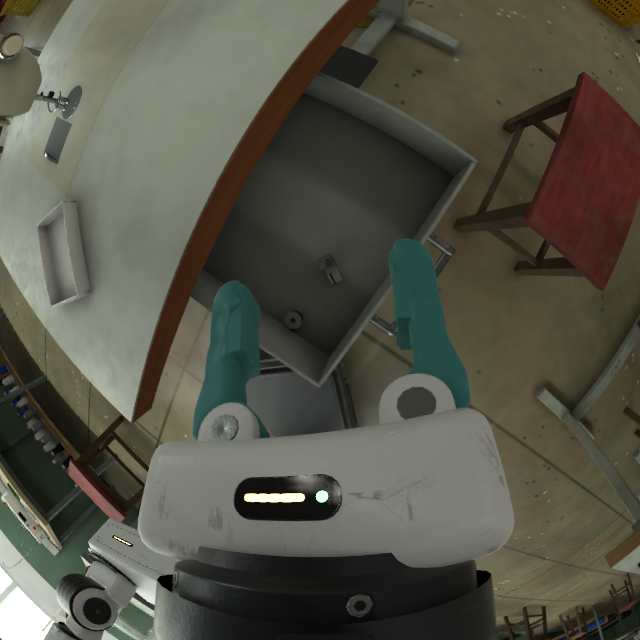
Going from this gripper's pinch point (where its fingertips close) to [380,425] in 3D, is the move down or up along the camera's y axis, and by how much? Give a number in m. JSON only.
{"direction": "down", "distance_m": 0.035}

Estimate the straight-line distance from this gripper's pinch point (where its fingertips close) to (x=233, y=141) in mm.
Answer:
149

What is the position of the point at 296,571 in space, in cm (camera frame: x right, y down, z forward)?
(-0.3, 3.4, 3.0)

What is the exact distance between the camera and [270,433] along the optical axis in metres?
0.084

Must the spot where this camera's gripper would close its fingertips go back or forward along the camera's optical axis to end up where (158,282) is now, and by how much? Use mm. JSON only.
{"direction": "forward", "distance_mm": 109}

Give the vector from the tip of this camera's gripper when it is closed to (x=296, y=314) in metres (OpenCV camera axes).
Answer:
(-0.027, 0.010, 0.213)

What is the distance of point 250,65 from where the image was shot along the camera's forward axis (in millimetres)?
165

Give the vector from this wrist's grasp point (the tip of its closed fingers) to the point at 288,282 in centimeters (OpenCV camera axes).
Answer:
(-3.6, -2.7, 21.4)

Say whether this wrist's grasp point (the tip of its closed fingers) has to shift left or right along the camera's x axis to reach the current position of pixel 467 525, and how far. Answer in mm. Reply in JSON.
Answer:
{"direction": "right", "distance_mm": 21}

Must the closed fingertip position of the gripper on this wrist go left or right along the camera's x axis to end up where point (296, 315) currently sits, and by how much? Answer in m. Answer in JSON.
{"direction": "left", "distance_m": 0.027}

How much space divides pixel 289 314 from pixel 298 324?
0.61 inches

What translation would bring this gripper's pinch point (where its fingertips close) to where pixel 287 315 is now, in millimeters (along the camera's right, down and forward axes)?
(-37, 11, 215)

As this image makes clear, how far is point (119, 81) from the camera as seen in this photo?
0.184m

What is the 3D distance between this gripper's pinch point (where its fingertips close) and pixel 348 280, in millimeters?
204

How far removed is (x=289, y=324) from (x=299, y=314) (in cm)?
1.7

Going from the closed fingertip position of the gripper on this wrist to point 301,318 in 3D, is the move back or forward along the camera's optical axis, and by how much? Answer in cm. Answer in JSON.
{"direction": "forward", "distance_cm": 21.7}

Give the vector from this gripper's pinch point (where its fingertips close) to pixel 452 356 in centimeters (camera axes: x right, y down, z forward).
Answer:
(3.4, 2.6, -5.1)

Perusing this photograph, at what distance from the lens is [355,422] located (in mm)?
989

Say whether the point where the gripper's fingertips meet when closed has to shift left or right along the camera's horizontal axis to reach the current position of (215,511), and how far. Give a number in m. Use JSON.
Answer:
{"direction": "left", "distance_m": 0.019}

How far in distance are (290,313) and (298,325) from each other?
0.054 ft
